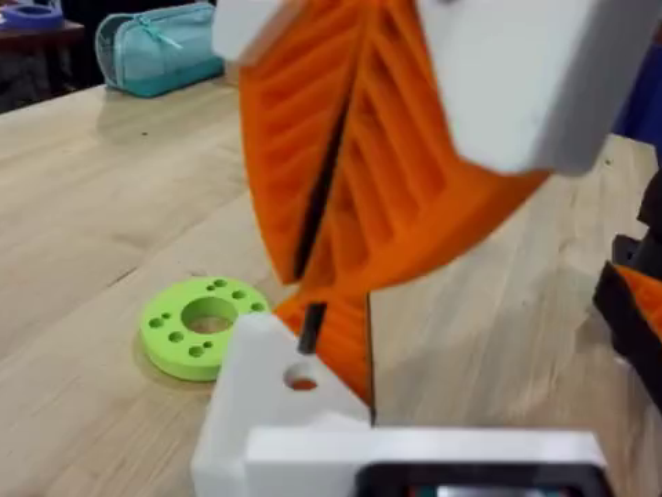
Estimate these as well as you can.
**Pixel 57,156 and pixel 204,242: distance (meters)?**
Estimated: 0.22 m.

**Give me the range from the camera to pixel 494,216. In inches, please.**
Roughly 4 in from the viewpoint.

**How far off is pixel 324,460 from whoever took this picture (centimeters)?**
I'd estimate 8 cm.

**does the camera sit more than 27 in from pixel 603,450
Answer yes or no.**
no

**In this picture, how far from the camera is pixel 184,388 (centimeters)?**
Around 33 cm.

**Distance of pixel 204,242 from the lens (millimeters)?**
About 463 mm.

